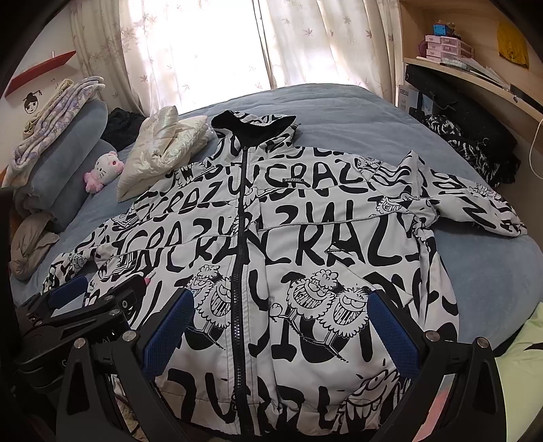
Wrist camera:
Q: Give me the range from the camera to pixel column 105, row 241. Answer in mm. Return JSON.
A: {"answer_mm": 442}
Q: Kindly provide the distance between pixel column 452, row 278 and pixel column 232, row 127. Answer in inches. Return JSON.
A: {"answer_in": 28.6}
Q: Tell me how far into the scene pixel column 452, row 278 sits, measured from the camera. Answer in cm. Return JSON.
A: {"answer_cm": 24.3}
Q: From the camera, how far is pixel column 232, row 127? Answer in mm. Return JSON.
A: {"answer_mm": 635}
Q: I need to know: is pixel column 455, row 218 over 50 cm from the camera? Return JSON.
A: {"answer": false}
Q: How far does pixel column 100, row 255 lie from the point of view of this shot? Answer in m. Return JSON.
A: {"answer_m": 0.402}
